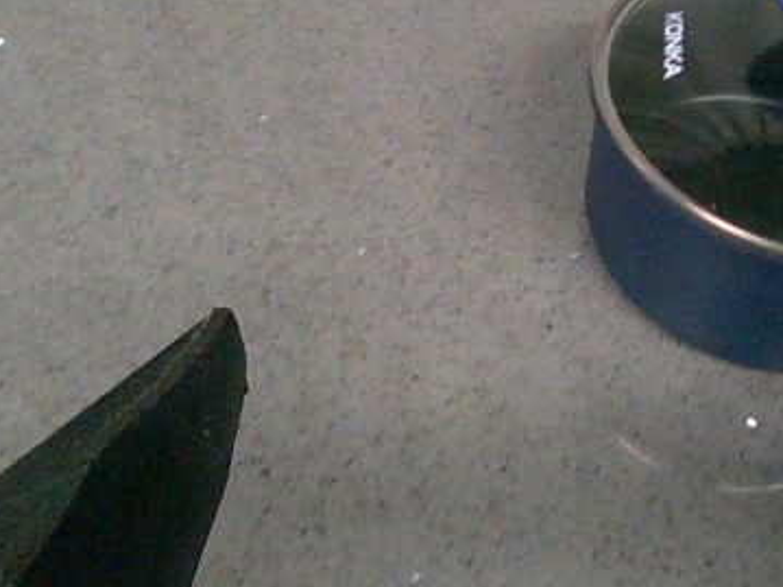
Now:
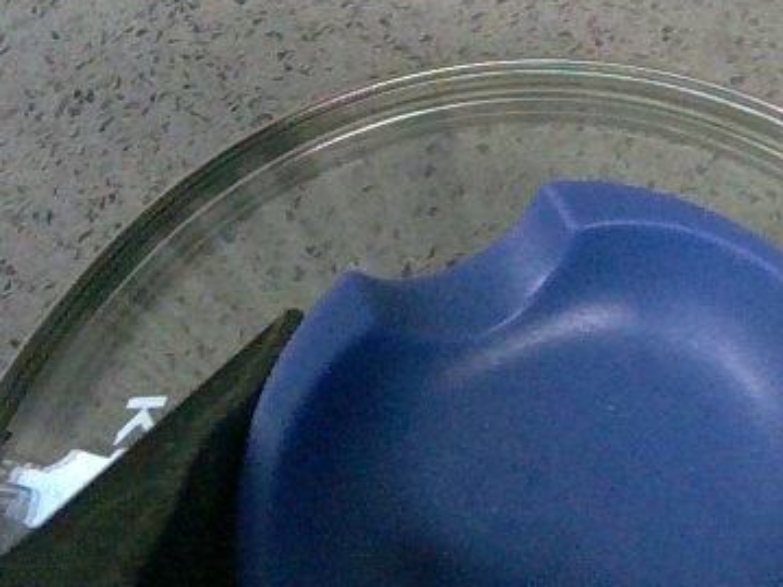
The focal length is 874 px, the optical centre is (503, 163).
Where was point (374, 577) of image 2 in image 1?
moved
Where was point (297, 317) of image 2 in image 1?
on the gripper
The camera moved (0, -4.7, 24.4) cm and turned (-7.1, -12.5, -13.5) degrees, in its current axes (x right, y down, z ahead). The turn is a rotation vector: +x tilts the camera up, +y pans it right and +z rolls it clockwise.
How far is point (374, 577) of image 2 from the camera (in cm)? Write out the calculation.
In image 1: it moved, so can't triangulate
Estimated depth ≈ 7.6 cm
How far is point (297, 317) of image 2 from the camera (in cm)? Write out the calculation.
In image 1: it moves with the camera, so can't triangulate
Estimated depth ≈ 9.6 cm
